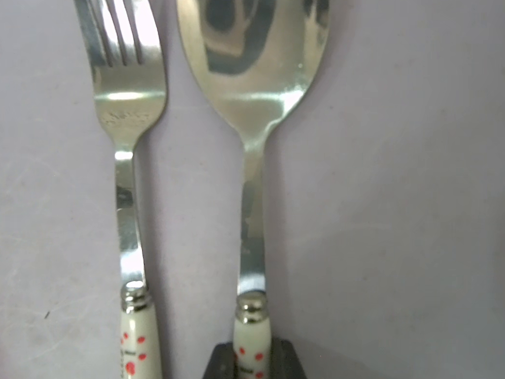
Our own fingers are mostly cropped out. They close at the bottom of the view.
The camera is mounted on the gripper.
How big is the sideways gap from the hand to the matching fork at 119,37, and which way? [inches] left: 1.5 in
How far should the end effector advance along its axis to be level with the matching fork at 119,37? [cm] 3.7 cm
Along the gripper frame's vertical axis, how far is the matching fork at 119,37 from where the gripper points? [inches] up: 3.1 in
